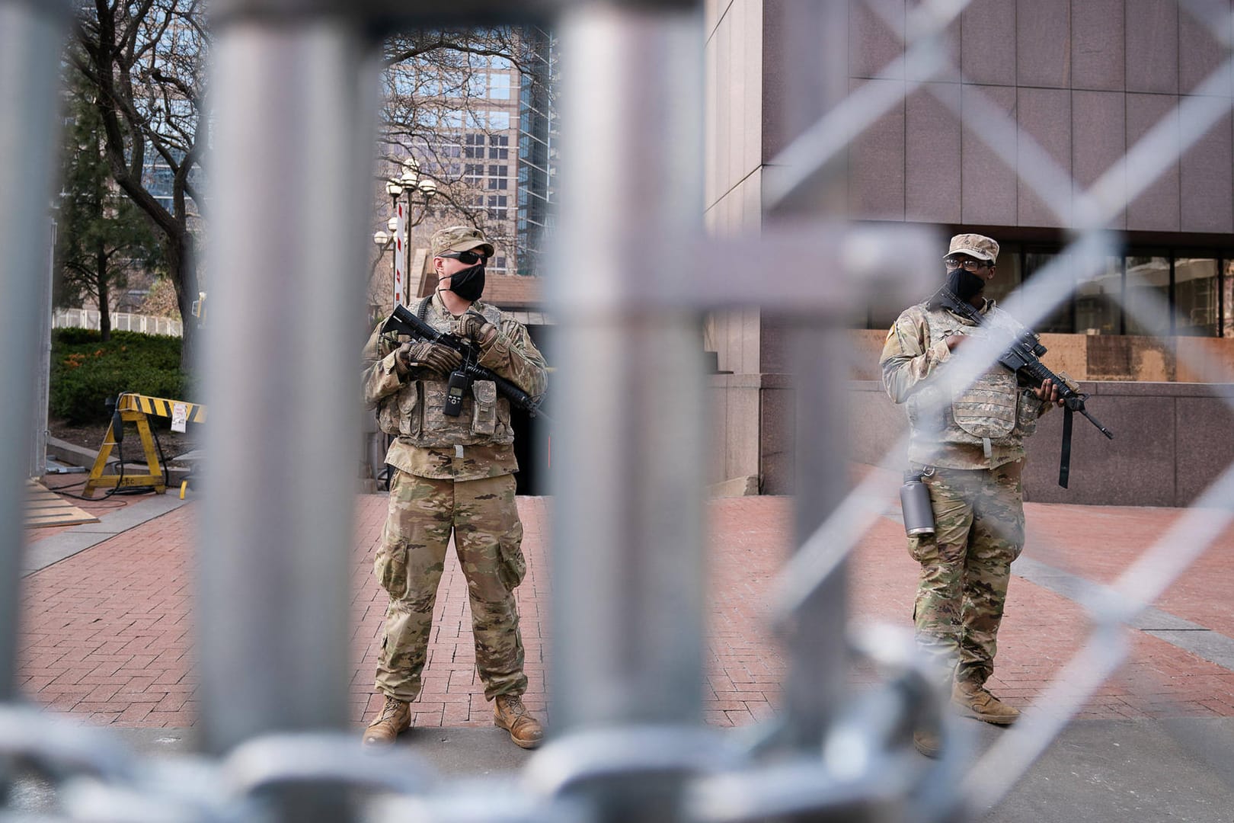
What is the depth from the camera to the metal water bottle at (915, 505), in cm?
364.1
